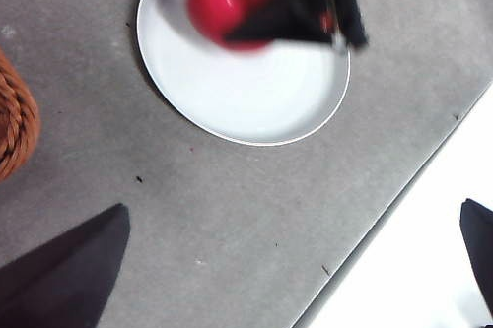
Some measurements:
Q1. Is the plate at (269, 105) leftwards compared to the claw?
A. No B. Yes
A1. B. Yes

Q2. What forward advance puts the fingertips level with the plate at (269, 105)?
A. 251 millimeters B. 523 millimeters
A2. A. 251 millimeters

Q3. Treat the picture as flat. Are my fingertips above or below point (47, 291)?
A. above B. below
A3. A. above

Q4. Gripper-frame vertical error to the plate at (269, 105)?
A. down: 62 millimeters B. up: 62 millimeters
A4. A. down: 62 millimeters

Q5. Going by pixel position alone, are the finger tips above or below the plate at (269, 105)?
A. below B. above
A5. A. below

